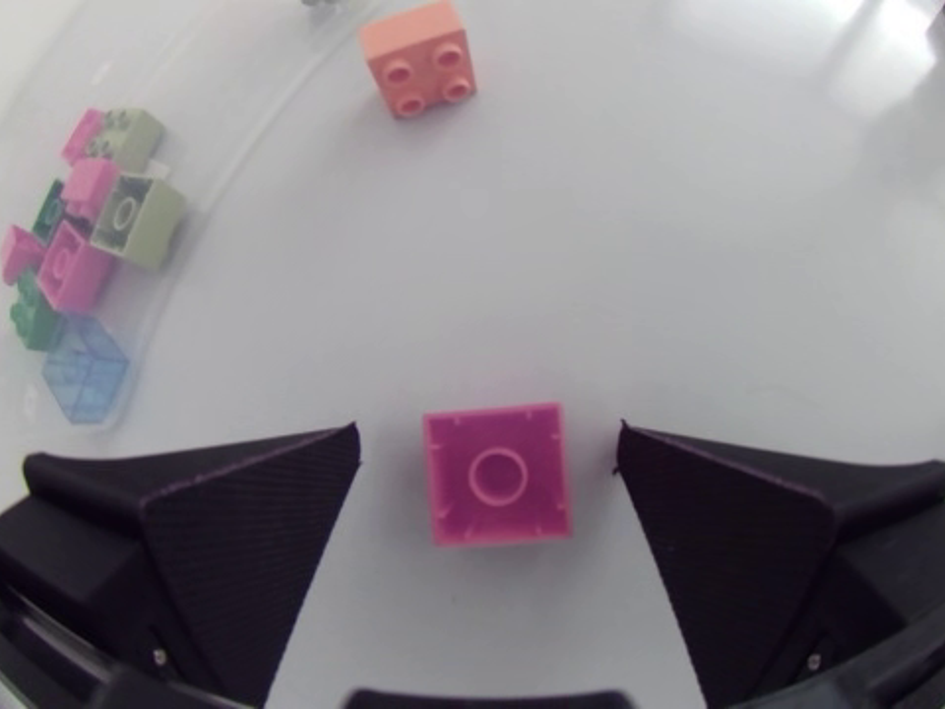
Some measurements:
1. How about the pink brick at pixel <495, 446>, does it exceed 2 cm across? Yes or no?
yes
